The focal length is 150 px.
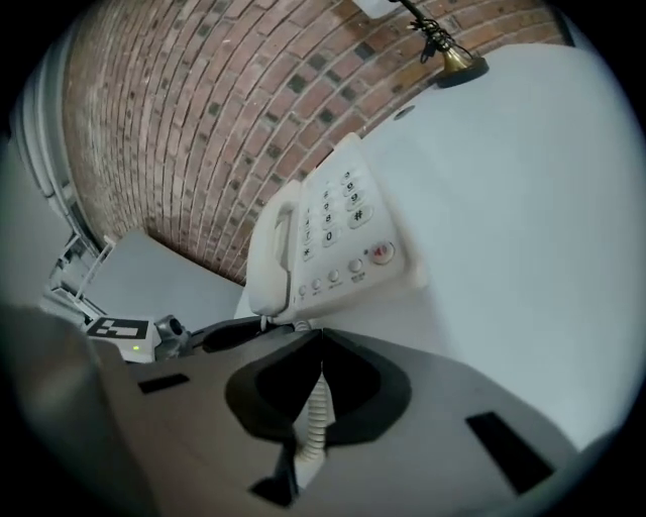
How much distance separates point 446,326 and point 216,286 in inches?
39.52

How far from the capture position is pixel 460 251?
84 mm

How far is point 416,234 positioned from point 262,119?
47.5 centimetres

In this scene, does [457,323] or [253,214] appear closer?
[457,323]

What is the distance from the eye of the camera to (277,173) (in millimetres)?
445

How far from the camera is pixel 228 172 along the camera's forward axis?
43.3cm

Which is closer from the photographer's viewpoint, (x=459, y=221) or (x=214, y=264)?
(x=459, y=221)

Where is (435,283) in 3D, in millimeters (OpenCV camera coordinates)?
(78, 19, 90)

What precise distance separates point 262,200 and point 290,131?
256 millimetres

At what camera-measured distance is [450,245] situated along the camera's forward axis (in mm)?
91

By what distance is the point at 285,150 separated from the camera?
0.390 m

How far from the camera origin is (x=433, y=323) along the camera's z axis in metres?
0.079

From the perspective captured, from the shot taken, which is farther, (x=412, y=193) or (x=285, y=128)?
(x=285, y=128)

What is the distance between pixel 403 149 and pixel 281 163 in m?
0.363

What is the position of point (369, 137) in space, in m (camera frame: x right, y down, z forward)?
(0.116, -0.290, 0.310)

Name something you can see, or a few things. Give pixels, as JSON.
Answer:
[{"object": "white push-button telephone", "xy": [323, 237]}]

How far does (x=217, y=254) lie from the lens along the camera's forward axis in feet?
2.556

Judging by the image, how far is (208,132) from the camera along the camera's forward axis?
32.5 cm
